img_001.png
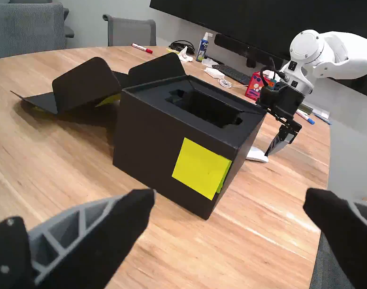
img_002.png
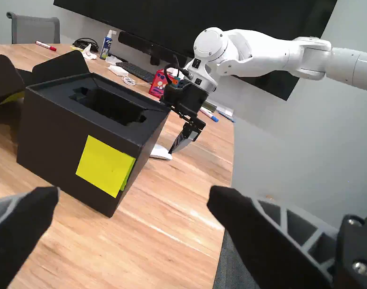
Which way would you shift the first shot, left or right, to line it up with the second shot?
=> left
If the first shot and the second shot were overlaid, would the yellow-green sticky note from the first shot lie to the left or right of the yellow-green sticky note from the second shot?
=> right
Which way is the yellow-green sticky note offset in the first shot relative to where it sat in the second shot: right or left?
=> right
